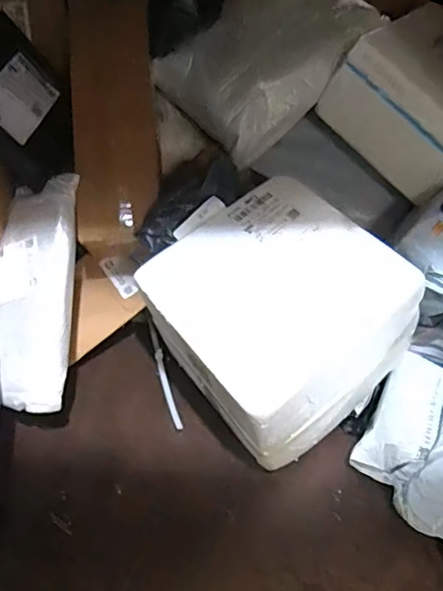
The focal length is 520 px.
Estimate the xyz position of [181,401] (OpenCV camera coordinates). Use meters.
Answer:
(-0.056, 0.149, 0.741)

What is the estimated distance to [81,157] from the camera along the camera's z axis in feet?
2.284

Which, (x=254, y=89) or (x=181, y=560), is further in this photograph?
(x=254, y=89)

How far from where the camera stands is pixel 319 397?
0.585 m

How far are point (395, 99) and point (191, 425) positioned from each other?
0.534 metres

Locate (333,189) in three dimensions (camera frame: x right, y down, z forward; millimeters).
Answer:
(174, -164, 788)

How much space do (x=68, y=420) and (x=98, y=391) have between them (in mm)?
58

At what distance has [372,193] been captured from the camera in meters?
0.775

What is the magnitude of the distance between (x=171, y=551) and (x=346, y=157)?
0.580 metres

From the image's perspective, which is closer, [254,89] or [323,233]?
[323,233]

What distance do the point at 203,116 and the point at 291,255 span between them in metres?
0.274

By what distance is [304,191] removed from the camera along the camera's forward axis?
0.660 m

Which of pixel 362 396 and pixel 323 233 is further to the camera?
pixel 362 396

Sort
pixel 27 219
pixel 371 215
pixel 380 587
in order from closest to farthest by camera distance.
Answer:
1. pixel 380 587
2. pixel 27 219
3. pixel 371 215

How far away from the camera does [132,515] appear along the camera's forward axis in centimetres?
63.3

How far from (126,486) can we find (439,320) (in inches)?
19.95

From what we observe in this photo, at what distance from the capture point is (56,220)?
0.679 m

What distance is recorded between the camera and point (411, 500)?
2.056 feet

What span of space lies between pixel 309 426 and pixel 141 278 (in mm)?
267

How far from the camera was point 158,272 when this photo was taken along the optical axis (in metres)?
0.635

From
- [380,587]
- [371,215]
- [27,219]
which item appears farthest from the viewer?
[371,215]

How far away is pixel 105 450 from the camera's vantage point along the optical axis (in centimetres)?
68.3

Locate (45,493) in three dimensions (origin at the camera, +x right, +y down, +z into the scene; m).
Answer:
(-0.214, 0.240, 0.649)
